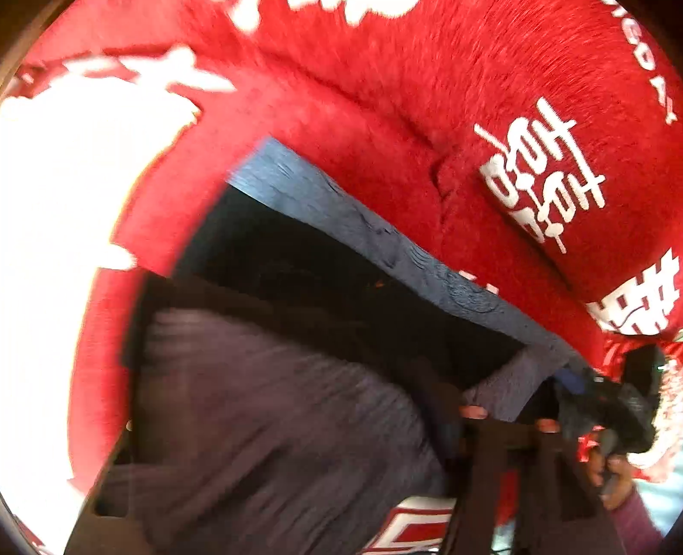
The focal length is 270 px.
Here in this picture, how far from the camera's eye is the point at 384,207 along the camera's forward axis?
22.4cm

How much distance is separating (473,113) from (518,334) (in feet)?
0.762

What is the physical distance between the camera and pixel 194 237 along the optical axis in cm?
15.5

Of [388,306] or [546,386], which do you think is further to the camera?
[546,386]

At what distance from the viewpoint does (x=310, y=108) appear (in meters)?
0.208

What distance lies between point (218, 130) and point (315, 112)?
8.9 cm

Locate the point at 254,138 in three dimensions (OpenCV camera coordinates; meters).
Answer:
(-0.069, -0.112, 0.183)

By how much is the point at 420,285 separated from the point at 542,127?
8.05 inches

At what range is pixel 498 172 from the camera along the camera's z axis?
210mm

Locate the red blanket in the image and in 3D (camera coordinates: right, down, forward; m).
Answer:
(385, 127), at (0.043, -0.149, 0.229)

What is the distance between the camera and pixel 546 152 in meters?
0.184

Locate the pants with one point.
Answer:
(273, 428)

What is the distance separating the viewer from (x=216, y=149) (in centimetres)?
17.0

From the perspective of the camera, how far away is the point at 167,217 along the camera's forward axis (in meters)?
0.149

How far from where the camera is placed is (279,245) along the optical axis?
0.177 metres

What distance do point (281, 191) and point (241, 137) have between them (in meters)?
0.061

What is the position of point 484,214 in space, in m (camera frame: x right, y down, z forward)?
(0.169, -0.076, 0.275)

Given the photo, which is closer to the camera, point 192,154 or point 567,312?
point 192,154
